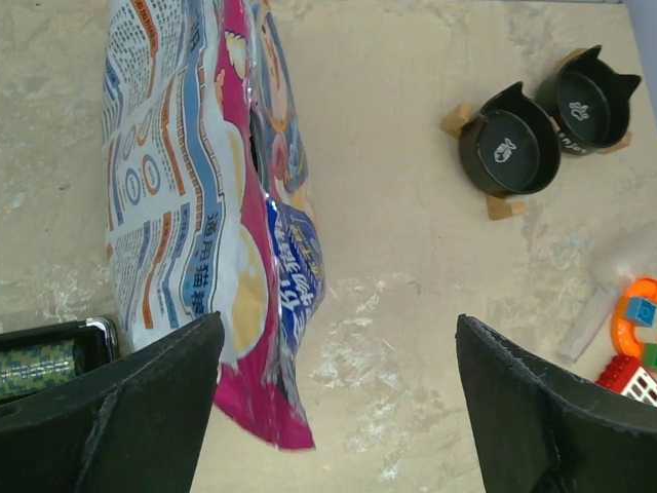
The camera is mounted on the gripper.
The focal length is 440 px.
Operator: How much farther from the viewer is the point at (335, 85) than the point at (89, 240)? Reply in plain English.
Robot: Approximately 8.6cm.
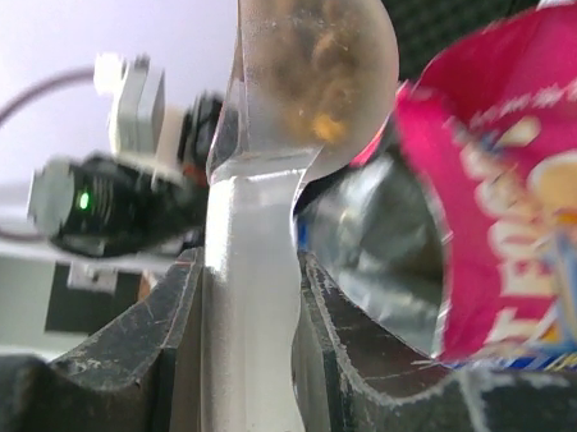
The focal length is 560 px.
Operator: How much farther from the viewer is the point at (68, 54) than the point at (195, 223)? Reply in plain English.
Robot: Approximately 38.9cm.
